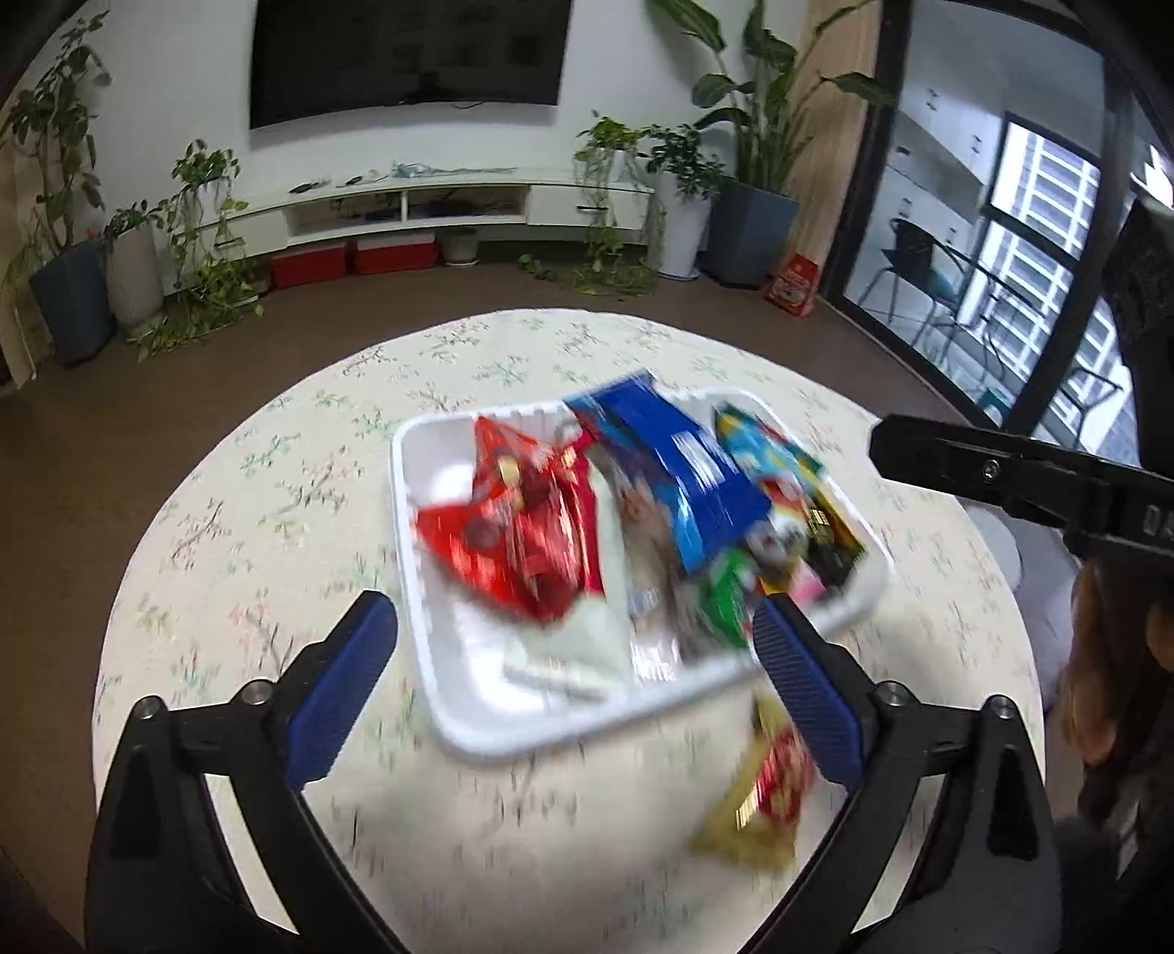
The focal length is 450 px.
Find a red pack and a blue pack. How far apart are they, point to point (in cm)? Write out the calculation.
Red pack: at (514, 528), depth: about 17.7 cm
Blue pack: at (683, 477), depth: about 17.2 cm
Difference across the image: about 6.9 cm
Depth difference = 17.7 - 17.2 = 0.5 cm
Straight-line distance = sqrt(difference across the image^2 + depth difference^2) = sqrt(6.9^2 + 0.5^2) = 6.9 cm
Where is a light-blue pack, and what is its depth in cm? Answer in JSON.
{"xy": [760, 448], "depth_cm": 20.5}
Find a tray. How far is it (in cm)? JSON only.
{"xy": [415, 558], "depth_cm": 17.0}
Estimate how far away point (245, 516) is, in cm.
20.8
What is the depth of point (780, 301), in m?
1.908
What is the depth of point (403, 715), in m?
0.155
